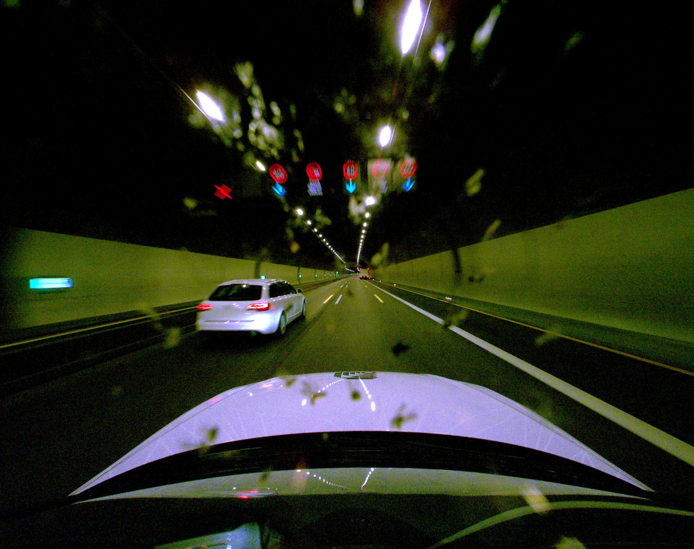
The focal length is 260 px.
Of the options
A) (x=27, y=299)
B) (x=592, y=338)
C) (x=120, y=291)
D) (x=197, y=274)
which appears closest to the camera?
(x=592, y=338)

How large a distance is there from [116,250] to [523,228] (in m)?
16.5

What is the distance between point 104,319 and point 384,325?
31.6 feet

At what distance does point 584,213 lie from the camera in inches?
288

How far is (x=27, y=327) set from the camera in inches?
302

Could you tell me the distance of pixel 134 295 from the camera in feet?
38.6

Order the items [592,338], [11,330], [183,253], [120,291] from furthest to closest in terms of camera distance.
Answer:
[183,253] > [120,291] > [11,330] > [592,338]

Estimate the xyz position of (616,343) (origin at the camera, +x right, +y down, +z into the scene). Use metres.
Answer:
(5.33, 1.40, 5.23)

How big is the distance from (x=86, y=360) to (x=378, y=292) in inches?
742

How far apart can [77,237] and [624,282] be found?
55.3ft

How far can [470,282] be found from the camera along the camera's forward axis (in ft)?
49.2

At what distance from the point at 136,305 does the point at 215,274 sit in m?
7.19

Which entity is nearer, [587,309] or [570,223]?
[587,309]

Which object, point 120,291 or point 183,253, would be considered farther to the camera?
point 183,253

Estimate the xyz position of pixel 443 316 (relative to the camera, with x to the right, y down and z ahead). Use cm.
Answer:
(335, 155, 947)

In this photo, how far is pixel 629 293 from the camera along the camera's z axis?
6.30m

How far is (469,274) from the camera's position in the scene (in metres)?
15.2

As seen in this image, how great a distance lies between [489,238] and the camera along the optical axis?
12466mm

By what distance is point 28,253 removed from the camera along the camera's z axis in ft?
26.2

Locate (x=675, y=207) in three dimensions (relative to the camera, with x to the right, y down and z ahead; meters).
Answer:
(6.67, -1.34, 5.36)

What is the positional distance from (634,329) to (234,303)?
345 inches

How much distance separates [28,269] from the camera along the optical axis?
803cm

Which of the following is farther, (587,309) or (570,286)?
(570,286)
